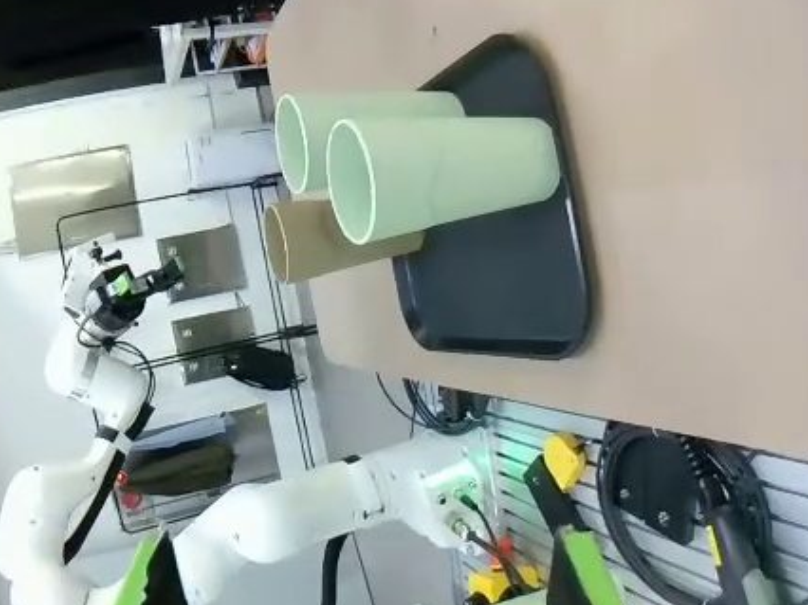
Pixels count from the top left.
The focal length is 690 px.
What's the actual width across the mint green cup located at (408, 175)?
Answer: 2.8 in
So how long's the mint green cup located at (408, 175)?
Answer: 6.7 in
Depth estimate for the mint green cup located at (408, 175), please.
Answer: 17.0 in
